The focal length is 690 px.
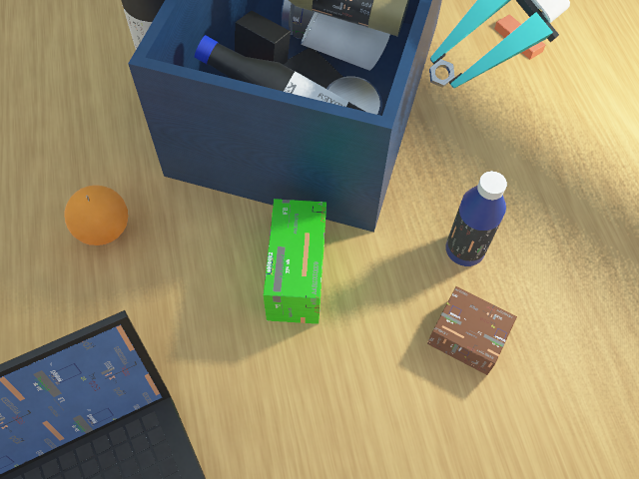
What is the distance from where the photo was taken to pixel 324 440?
78.9 centimetres

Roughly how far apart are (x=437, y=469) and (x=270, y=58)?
0.55 metres

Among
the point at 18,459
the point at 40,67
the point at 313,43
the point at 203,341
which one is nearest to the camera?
the point at 18,459

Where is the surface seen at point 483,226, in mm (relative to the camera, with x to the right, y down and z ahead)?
(192, -16, 808)

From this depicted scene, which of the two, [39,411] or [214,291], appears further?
[214,291]

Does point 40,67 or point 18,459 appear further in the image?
point 40,67

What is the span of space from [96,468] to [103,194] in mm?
325

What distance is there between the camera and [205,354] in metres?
0.84

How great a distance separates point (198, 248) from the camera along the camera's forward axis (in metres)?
0.91

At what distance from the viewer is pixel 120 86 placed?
103.7cm

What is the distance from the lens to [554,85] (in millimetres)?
1053

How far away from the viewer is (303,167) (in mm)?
840

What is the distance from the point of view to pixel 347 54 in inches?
37.80

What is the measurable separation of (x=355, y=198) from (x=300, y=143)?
11.1cm

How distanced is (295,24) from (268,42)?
152 millimetres

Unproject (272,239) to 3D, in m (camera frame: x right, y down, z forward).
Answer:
(-0.056, 0.001, 0.825)

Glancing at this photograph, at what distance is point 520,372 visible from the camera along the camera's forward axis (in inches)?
32.71
